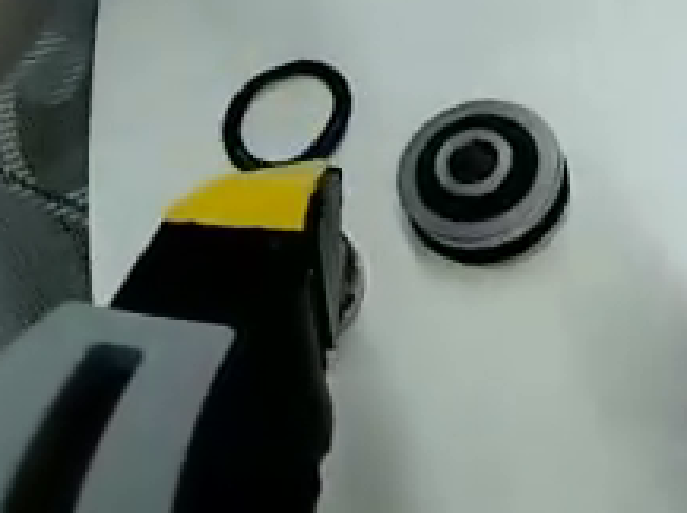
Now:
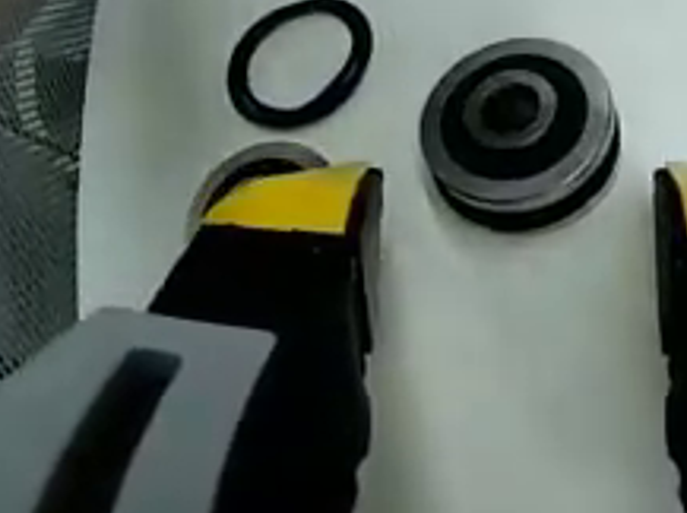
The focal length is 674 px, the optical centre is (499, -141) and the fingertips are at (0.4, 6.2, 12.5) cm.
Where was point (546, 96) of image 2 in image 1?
[503, 151]
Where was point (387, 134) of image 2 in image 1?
[368, 182]
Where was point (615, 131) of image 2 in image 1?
[564, 180]
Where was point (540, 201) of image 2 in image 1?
[500, 239]
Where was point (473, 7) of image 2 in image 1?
[440, 67]
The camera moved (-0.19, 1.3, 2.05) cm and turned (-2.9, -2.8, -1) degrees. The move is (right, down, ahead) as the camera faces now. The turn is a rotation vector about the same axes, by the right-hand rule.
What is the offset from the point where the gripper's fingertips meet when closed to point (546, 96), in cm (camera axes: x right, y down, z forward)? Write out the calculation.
Same point in image 1: (503, 151)
Lens distortion: too large to triangulate
Estimated depth ≈ 13.3 cm
Right of the camera ≈ 1.0 cm
Down from the camera ≈ 4.9 cm
Offset = (right, down, depth) − fingertips = (1.0, 4.9, 13.3) − (0.4, 6.2, 12.5) = (0.6, -1.3, 0.8) cm
Between the fingers? maybe
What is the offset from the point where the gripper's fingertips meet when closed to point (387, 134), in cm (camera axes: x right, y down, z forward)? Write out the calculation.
Same point in image 1: (368, 182)
Lens distortion: too large to triangulate
Estimated depth ≈ 15.6 cm
Right of the camera ≈ -2.8 cm
Down from the camera ≈ 6.8 cm
Offset = (right, down, depth) − fingertips = (-2.8, 6.8, 15.6) − (0.4, 6.2, 12.5) = (-3.2, 0.6, 3.1) cm
Between the fingers? no
